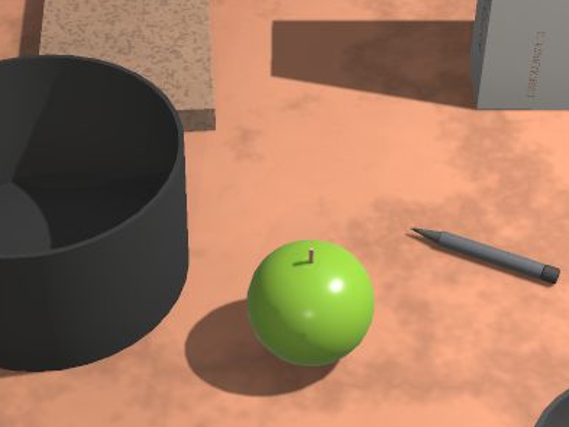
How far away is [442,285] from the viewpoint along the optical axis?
736 mm

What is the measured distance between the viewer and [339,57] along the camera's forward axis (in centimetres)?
89.6

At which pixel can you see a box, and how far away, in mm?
[139,29], 886 mm

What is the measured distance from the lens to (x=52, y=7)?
2.971ft

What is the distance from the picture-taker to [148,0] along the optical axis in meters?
0.912

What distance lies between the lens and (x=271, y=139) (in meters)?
0.831

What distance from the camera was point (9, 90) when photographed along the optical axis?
29.57 inches

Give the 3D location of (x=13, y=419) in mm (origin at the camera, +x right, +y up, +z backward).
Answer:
(-147, -111, -666)

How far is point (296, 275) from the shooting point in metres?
0.656

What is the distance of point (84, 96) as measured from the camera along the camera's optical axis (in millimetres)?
758

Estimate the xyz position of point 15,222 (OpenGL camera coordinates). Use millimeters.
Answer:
(-168, -5, -769)
